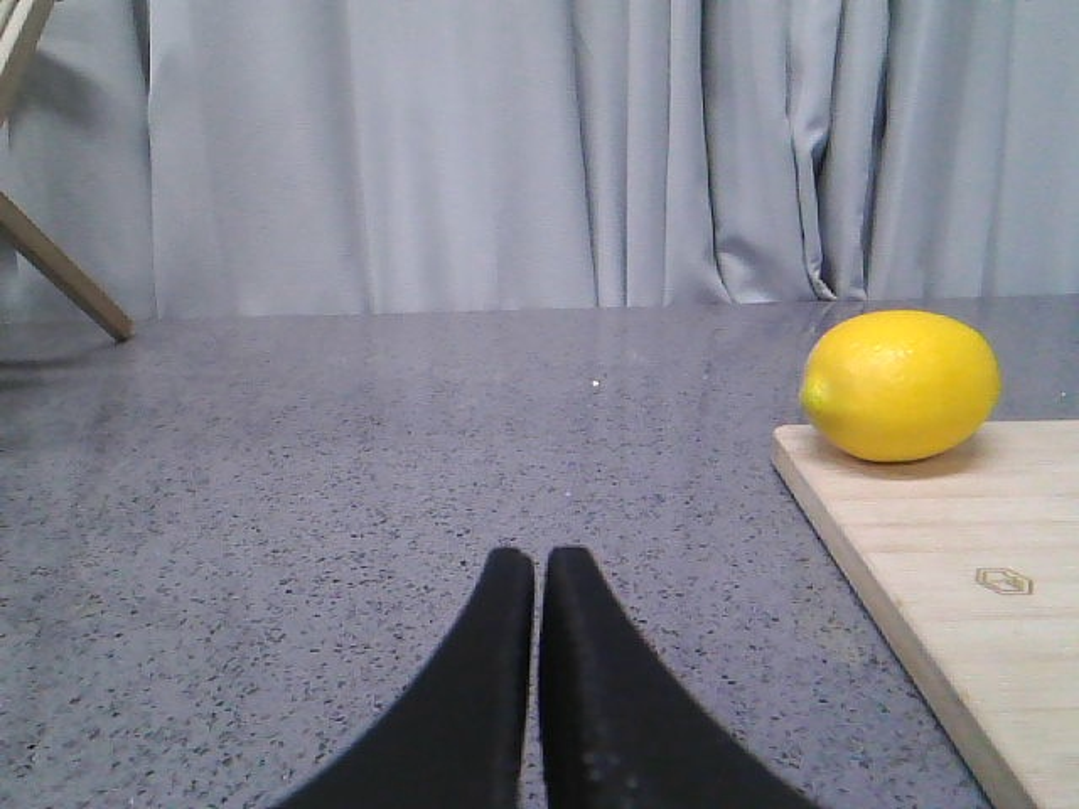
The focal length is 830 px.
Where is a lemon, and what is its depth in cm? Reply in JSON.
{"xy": [901, 383], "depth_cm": 33.2}
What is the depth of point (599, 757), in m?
0.068
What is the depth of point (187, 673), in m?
0.271
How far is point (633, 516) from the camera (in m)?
0.363
